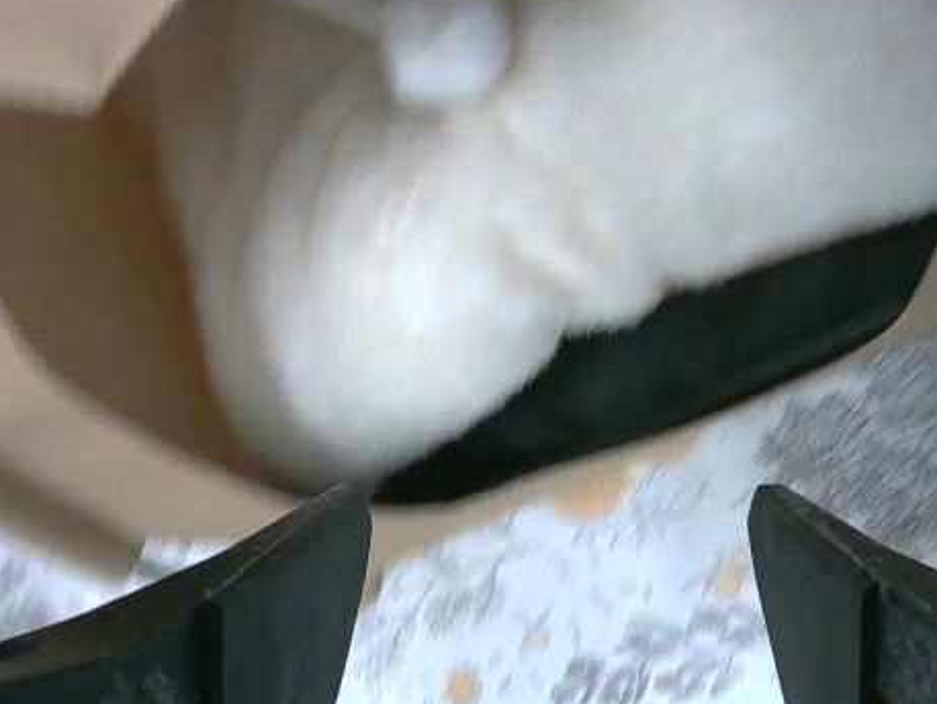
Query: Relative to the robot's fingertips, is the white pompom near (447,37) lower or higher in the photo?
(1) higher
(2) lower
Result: (1) higher
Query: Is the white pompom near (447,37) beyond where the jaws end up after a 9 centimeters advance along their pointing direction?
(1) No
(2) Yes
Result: (2) Yes
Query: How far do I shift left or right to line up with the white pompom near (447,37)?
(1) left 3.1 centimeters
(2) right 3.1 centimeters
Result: (1) left 3.1 centimeters
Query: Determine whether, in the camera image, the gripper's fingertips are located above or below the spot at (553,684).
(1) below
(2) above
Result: (2) above
